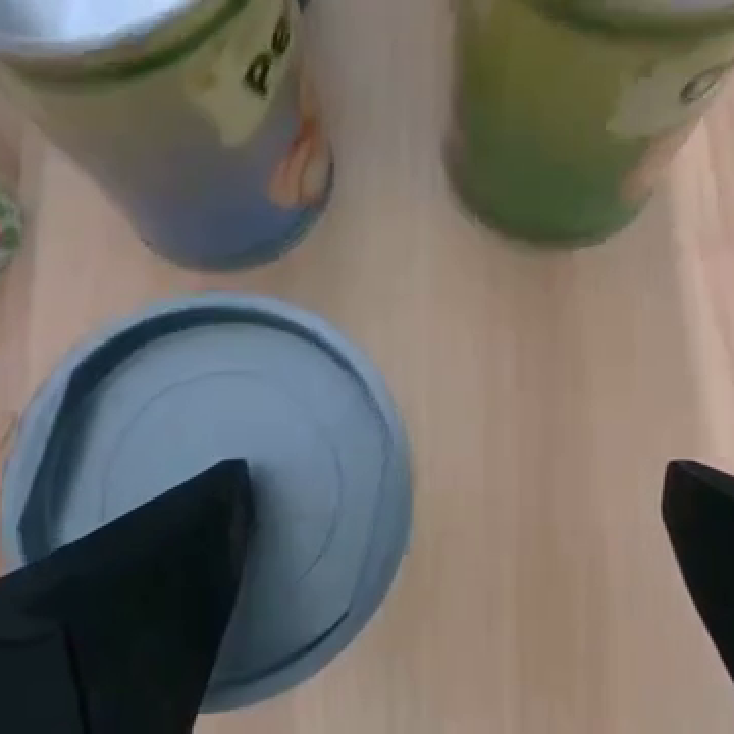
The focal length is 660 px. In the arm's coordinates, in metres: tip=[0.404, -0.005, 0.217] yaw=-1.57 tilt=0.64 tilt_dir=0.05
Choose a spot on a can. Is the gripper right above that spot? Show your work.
Can: at (211, 174)
Going straight down, the gripper lands at: (453, 515)
Gap right in the image ≈ -0.056 m
Gap up in the image ≈ 0.073 m
Image right, in the arm's axes = (cos(yaw), sin(yaw)) = (cos(-1.57), sin(-1.57)) = (0.001, -1.000)
Image up, in the arm's axes = (-sin(yaw), cos(yaw)) = (1.000, 0.001)
Move = gap right × image right + gap up × image up = -0.056 × (0.001, -1.000) + 0.073 × (1.000, 0.001) = (0.073, 0.056) m
Target = tip + move = (0.404, -0.005) + (0.073, 0.056) = (0.477, 0.051) m
Length of the move = √(0.073² + 0.056²) = 0.092 m
Lined up (within 0.02 m)? 0.092 ≥ 0.02, so no
